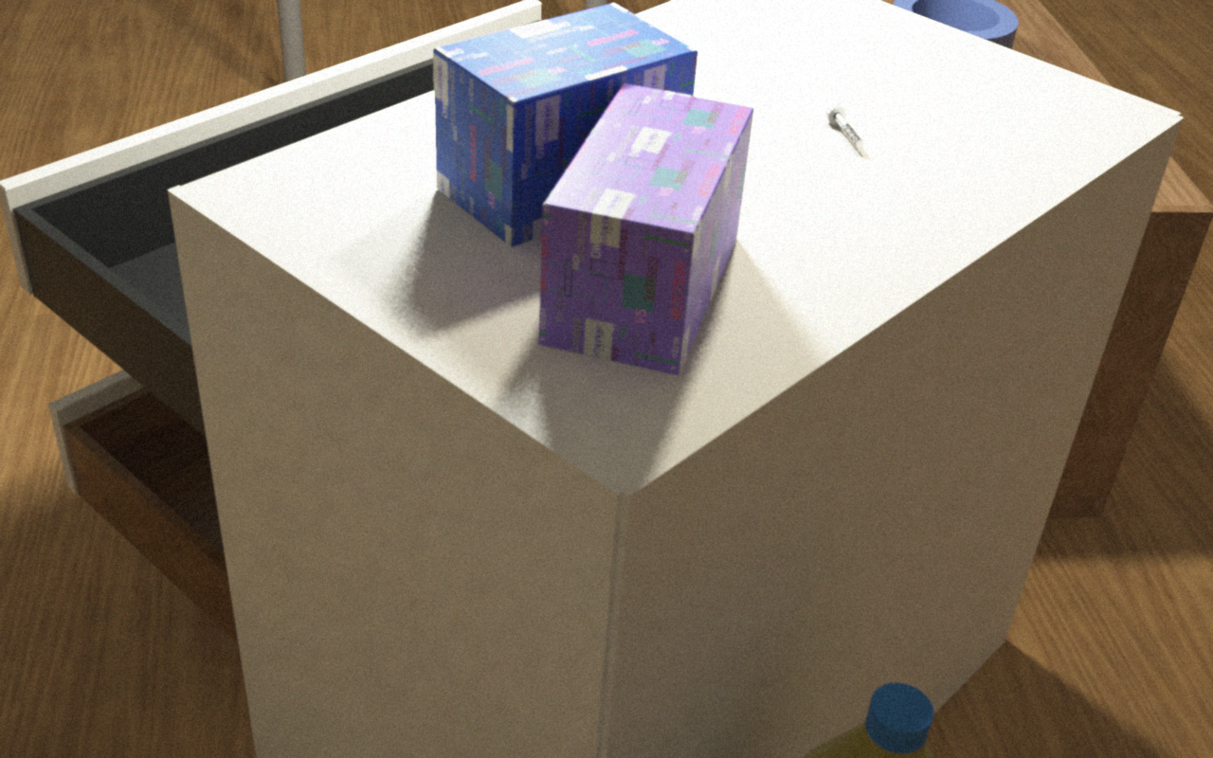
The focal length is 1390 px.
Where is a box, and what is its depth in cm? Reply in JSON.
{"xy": [538, 106], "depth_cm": 63.9}
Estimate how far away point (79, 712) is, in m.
1.012
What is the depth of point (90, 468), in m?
1.006
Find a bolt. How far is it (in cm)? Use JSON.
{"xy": [839, 117], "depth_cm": 79.1}
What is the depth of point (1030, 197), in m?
0.746
